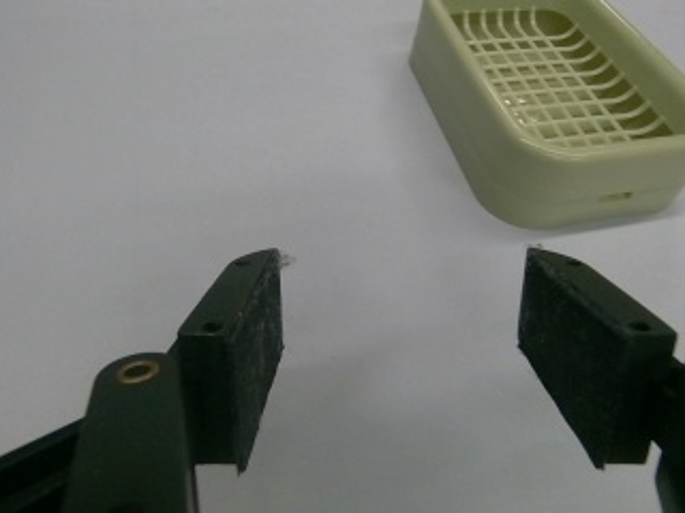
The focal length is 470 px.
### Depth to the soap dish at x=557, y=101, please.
about 186 mm

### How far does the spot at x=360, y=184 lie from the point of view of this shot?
about 175 mm

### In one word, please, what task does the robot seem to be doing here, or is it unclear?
Unclear

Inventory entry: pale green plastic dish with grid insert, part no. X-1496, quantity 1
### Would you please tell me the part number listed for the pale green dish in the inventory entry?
X-1496

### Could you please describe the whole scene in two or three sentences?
Two dark gripper fingers reach in from the lower left and lower right, with nothing held between them. A pale green plastic container with a grid insert, resembling a soap dish, sits at the upper right and is partly cut off by the frame. Both are seen over a plain, light grey surface.

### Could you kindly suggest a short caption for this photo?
Open gripper near a pale green soap dish

